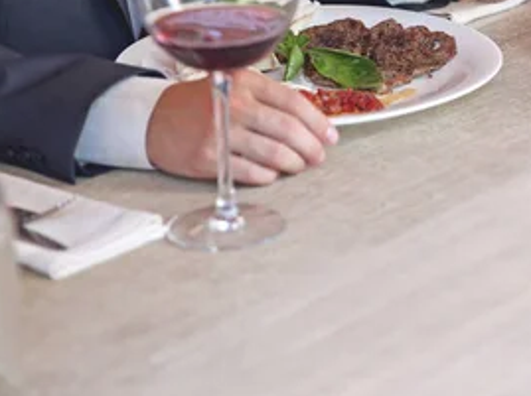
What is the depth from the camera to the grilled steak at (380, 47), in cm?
150.7
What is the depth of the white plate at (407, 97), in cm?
147.9
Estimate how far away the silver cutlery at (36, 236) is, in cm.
115.5
